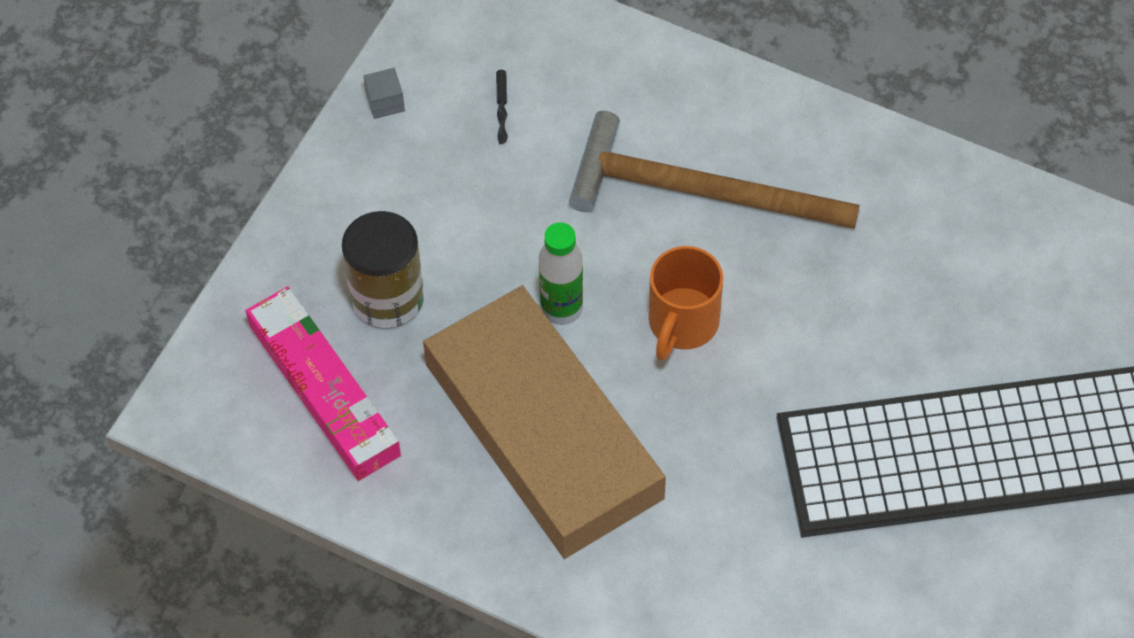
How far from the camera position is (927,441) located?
7.913ft

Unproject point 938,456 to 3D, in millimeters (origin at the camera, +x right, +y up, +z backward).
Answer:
(357, -132, -2404)

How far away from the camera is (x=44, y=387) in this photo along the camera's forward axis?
323.0 centimetres

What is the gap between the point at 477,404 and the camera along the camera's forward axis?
239.8 cm

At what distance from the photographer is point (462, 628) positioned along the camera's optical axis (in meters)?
3.06

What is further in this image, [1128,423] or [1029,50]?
[1029,50]

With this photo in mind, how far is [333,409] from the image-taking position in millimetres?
2416

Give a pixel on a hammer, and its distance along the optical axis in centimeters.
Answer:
(691,182), 255.4 centimeters

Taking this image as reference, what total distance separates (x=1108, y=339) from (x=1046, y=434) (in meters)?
0.14

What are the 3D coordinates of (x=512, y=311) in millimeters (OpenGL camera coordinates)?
(-53, 7, -2449)

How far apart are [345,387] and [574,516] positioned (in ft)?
0.87

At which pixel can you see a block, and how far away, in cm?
(384,93), 259.9 cm

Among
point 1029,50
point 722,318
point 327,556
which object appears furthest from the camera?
point 1029,50

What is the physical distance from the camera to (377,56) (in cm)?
266.4

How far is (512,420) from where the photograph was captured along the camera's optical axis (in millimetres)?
2389

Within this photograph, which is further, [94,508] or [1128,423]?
[94,508]

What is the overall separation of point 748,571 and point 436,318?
1.345 ft

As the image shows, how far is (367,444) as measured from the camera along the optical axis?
2.40 m

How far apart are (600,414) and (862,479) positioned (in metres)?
0.26
